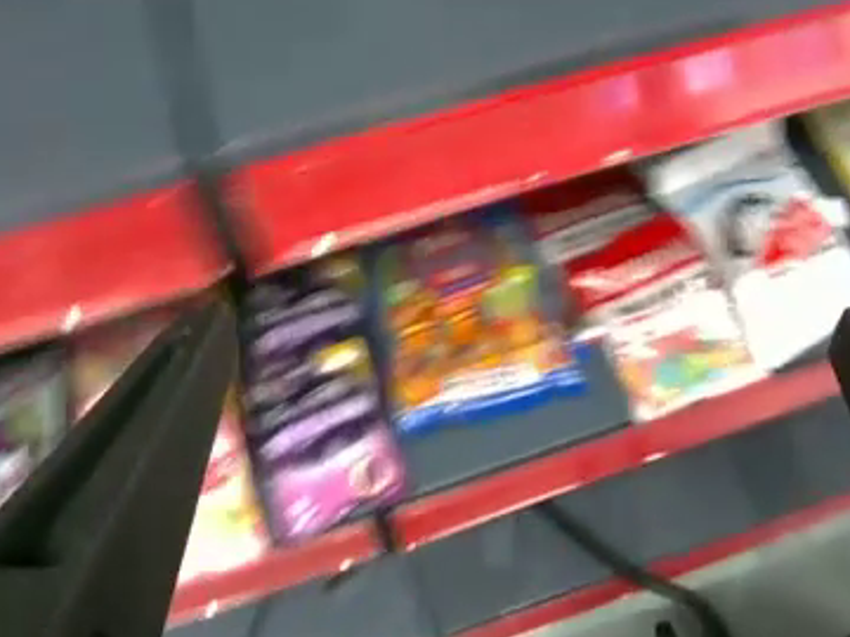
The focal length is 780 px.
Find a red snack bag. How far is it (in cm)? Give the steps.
Position in the image: (657, 310)
Endpoints: (618, 236), (699, 396)
Size in the image = sqrt((699 - 618)**2 + (396 - 236)**2) = 179 px
Physical size ~ 16.1 cm
Distance from the camera = focal length * physical size / size in the image = 780 * 16.1 / 179 = 70.2 cm
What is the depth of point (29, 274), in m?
0.290
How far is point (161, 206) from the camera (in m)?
0.288
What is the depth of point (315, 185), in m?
0.298
